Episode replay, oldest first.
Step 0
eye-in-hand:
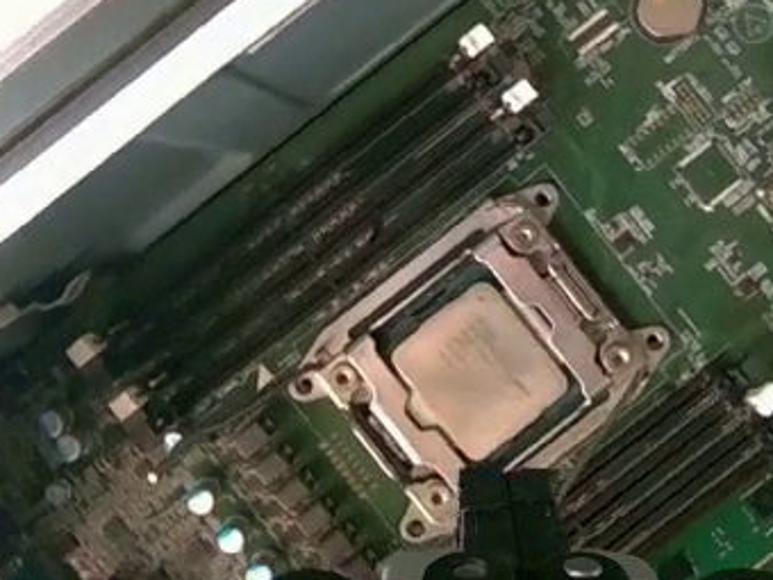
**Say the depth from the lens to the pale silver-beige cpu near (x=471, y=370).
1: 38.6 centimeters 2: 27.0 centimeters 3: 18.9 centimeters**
2

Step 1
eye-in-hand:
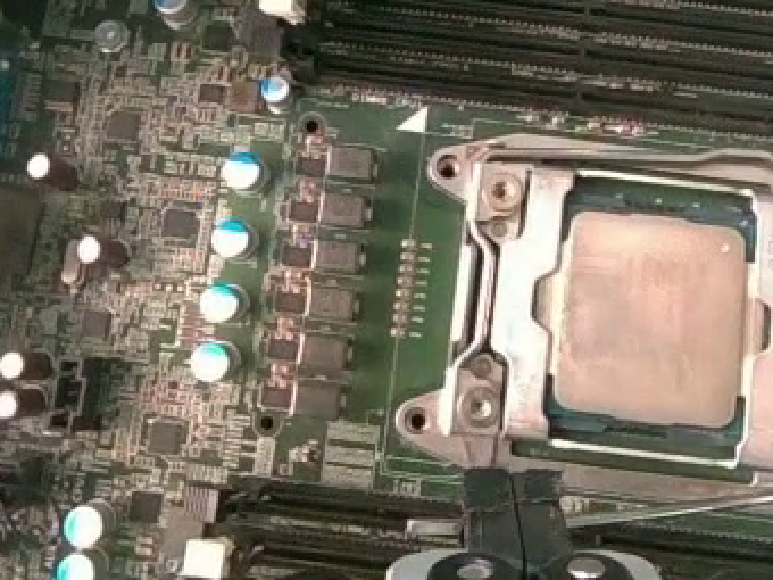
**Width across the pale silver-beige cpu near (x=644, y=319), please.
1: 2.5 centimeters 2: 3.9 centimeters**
2

